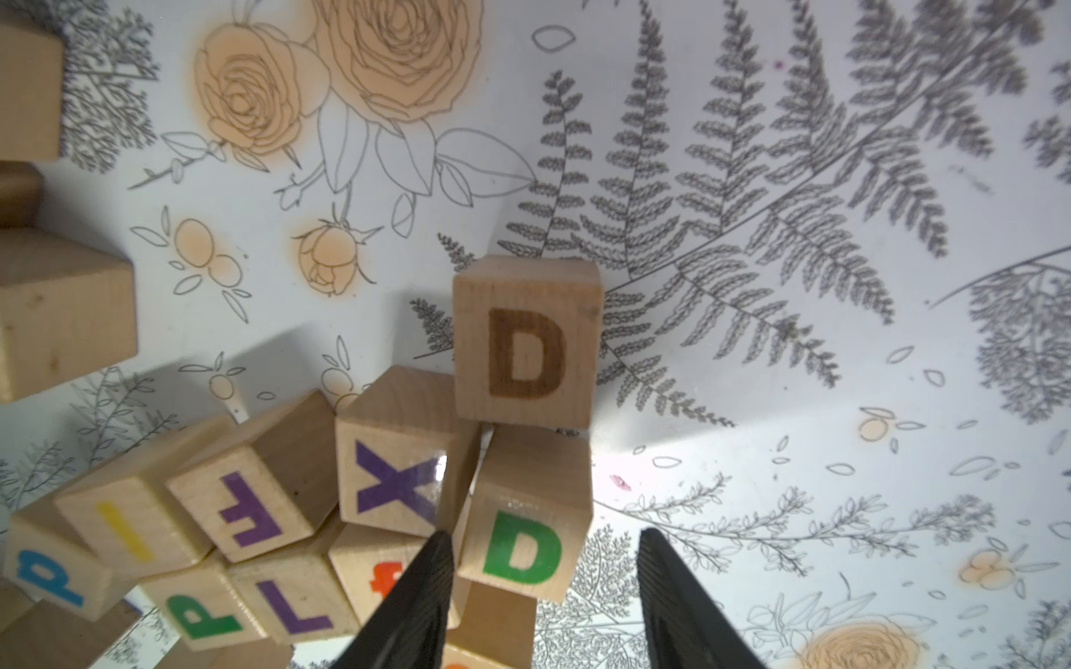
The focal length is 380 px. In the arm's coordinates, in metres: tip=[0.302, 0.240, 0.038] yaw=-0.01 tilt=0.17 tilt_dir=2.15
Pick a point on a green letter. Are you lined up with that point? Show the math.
Green letter: pixel (511, 526)
Spot straight below the gripper: (542, 550)
Gap right in the image ≈ -0.008 m
Gap up in the image ≈ 0.009 m
Image right, in the arm's axes = (cos(yaw), sin(yaw)) = (cos(-0.01), sin(-0.01)) = (1.000, -0.010)
Image up, in the arm's axes = (-sin(yaw), cos(yaw)) = (0.010, 1.000)
Move = gap right · image right + gap up · image up = -0.008 · (1.000, -0.010) + 0.009 · (0.010, 1.000) = (-0.008, 0.009) m
New position = tip + move = (0.302, 0.240) + (-0.008, 0.009) = (0.294, 0.249) m
Distance to move = √((-0.008)² + 0.009²) = 0.012 m
Lined up (within 0.02 m)? 0.012 < 0.02, so yes
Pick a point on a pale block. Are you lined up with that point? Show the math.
Pale block: pixel (407, 444)
Spot straight below the gripper: (542, 550)
Gap right in the image ≈ -0.032 m
Gap up in the image ≈ 0.029 m
Image right, in the arm's axes = (cos(yaw), sin(yaw)) = (cos(-0.01), sin(-0.01)) = (1.000, -0.010)
Image up, in the arm's axes = (-sin(yaw), cos(yaw)) = (0.010, 1.000)
Move = gap right · image right + gap up · image up = -0.032 · (1.000, -0.010) + 0.029 · (0.010, 1.000) = (-0.032, 0.029) m
New position = tip + move = (0.302, 0.240) + (-0.032, 0.029) = (0.270, 0.269) m
Distance to move = √((-0.032)² + 0.029²) = 0.043 m
Lined up (within 0.02 m)? 0.043 ≥ 0.02, so no
